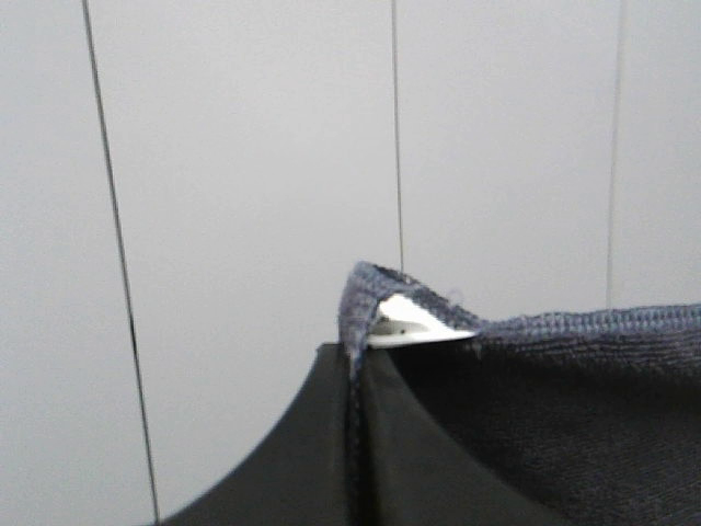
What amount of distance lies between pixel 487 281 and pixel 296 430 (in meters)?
0.872

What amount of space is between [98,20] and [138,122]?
12.6 cm

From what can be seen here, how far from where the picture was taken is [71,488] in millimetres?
753

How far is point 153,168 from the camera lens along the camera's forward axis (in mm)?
717

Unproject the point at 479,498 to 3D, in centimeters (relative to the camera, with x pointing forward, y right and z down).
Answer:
(6.4, 1.5, 3.0)

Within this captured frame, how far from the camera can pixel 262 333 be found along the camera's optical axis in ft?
2.650

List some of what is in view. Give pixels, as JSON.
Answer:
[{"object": "towel", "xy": [549, 374]}]

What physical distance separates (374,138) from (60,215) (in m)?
0.434

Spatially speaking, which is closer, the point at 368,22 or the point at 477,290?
the point at 368,22

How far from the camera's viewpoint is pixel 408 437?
0.080m

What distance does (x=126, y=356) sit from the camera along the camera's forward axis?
2.458 feet

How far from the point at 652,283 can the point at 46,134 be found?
3.366ft

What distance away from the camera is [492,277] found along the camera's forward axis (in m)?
0.919

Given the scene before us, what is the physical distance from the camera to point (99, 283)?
28.42 inches

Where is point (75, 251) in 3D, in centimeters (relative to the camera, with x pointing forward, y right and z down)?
(70.5, -35.4, 1.6)

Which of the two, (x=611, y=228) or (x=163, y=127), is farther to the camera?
(x=611, y=228)

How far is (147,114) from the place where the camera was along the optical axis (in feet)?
2.301
